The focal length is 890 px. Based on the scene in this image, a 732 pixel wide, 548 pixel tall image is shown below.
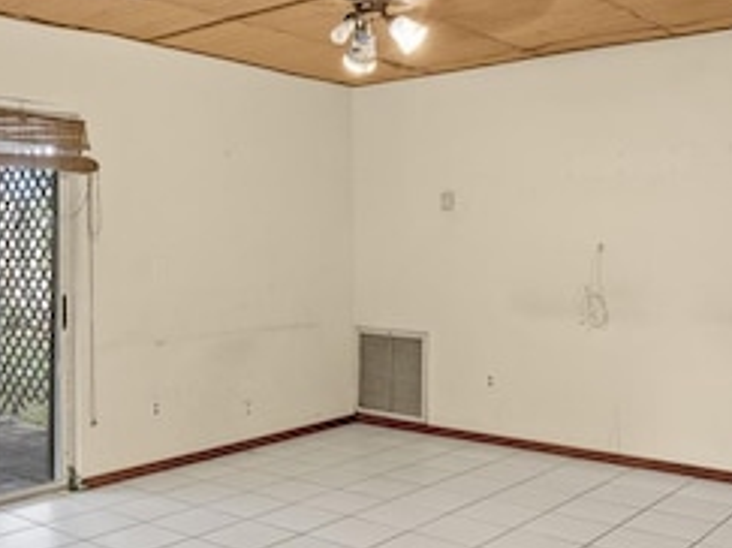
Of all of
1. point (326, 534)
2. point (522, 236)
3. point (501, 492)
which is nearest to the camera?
point (326, 534)

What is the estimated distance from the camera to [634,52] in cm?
570

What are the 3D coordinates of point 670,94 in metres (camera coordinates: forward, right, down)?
(5.60, 1.83, -1.10)

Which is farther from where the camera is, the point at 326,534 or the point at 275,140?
the point at 275,140

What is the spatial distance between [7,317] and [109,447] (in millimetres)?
983

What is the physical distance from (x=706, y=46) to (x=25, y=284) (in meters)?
4.24

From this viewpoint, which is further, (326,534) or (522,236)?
(522,236)

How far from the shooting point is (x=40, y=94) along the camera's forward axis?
15.9ft

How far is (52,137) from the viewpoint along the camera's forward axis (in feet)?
15.9

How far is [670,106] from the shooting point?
5604 mm

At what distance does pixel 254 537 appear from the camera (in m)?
4.40

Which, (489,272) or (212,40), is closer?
(212,40)

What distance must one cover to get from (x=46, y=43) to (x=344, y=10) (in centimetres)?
169

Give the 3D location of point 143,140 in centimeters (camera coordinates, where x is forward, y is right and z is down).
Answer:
(543, -140, -84)

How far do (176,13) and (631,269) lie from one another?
3.19 meters

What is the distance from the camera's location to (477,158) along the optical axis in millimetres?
6408

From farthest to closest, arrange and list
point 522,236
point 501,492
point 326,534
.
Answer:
point 522,236
point 501,492
point 326,534

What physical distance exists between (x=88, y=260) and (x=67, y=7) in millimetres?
1436

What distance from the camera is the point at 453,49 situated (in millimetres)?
5725

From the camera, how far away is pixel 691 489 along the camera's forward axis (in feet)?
17.6

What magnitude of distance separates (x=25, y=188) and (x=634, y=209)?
371 centimetres

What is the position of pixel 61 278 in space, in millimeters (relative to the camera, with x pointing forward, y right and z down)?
(5065, -1777, 22)

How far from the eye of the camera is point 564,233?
604 cm
